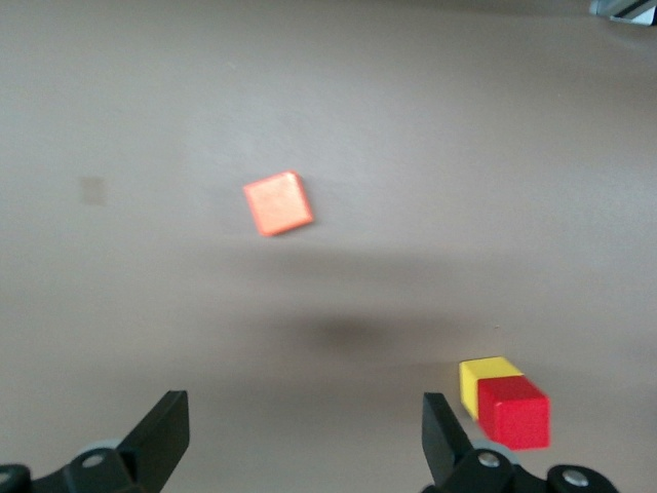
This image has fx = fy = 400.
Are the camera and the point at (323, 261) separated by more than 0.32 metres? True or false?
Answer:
true
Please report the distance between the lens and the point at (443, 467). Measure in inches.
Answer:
I'd estimate 4.7 inches.
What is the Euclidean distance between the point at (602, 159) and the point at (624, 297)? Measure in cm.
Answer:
Straight line: 15.6 centimetres.
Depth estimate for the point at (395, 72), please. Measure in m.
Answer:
Approximately 0.405 metres.
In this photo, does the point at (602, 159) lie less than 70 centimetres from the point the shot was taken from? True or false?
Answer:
true
